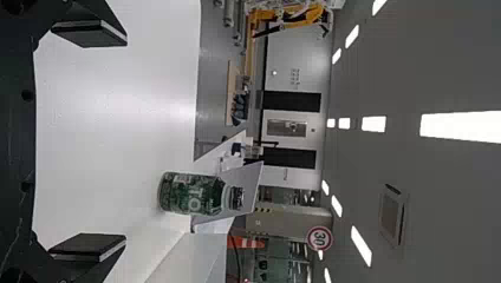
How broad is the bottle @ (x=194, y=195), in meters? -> 0.059
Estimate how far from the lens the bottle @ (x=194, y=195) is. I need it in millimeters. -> 388
